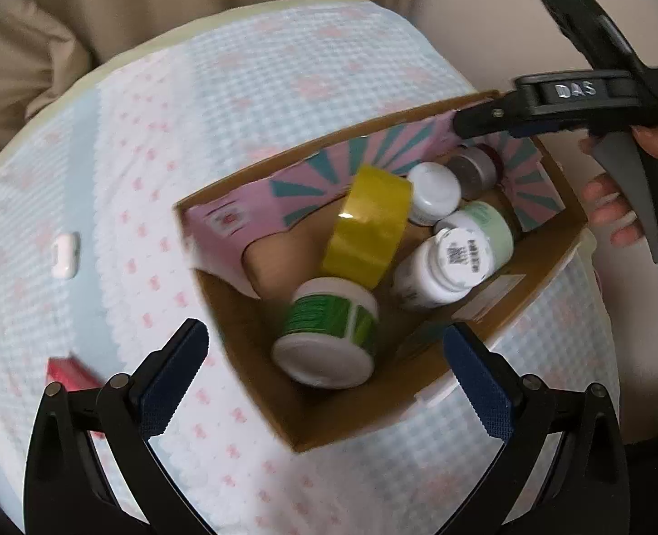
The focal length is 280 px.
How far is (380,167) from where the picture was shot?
245 millimetres

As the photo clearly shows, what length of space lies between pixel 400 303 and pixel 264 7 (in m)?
0.595

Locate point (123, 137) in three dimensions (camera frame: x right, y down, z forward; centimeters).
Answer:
(-28.7, -17.3, 27.9)

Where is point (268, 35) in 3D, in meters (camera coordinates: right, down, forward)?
(-0.099, -0.375, 0.331)

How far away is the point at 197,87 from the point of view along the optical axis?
301mm

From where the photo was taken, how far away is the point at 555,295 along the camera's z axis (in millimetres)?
263

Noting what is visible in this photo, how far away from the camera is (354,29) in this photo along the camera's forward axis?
0.346m

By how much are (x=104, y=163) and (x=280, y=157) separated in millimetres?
296

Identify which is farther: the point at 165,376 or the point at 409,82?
the point at 409,82

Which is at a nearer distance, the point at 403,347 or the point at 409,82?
the point at 403,347

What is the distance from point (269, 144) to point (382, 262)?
19.8 centimetres

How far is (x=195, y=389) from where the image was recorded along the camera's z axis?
229mm

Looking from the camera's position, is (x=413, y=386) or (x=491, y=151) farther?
(x=491, y=151)

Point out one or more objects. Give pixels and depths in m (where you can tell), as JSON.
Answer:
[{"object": "small white case", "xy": [65, 256]}, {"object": "cardboard box", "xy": [354, 424], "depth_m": 0.141}, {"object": "red packet", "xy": [68, 372]}, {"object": "green-labelled jar", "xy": [327, 333], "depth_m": 0.167}]

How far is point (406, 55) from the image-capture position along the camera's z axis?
0.337 meters

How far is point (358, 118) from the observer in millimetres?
300

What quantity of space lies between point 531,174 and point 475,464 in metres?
0.313

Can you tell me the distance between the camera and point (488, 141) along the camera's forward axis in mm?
255
